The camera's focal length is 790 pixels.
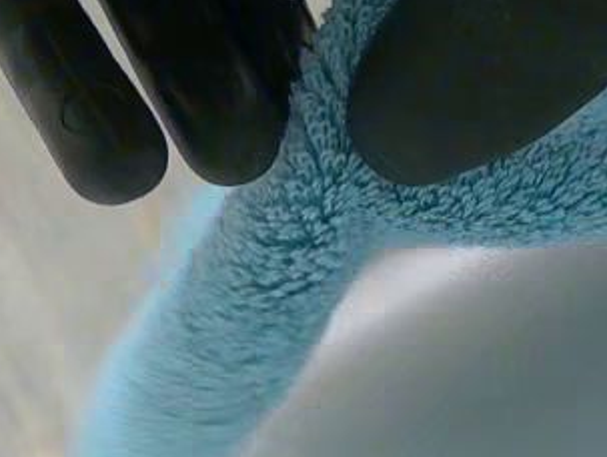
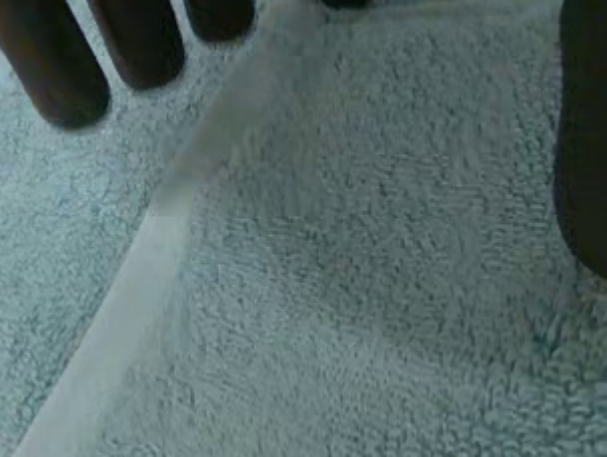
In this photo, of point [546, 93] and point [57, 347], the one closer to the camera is point [546, 93].
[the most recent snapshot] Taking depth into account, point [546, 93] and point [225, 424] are 0.085 metres apart.
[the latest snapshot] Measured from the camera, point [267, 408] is 0.144 metres away.
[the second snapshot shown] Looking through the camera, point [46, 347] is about 0.205 metres away.
